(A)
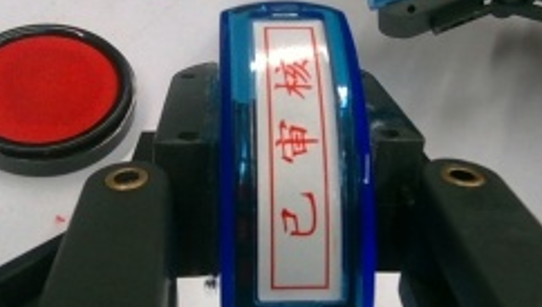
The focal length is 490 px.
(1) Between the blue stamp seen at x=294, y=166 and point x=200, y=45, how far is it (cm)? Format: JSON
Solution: {"result_cm": 16.6}
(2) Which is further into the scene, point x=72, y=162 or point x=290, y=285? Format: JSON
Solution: {"result": "point x=72, y=162"}
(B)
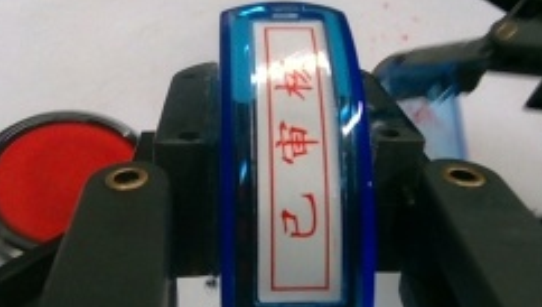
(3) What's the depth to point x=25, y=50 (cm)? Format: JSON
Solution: {"result_cm": 22.4}
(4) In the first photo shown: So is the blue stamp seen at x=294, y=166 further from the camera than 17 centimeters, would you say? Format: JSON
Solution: {"result": false}
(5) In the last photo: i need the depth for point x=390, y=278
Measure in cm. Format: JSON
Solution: {"result_cm": 21.8}
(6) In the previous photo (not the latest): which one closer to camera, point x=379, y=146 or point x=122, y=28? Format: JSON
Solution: {"result": "point x=379, y=146"}
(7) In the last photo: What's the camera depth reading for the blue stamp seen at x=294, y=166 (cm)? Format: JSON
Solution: {"result_cm": 8.1}
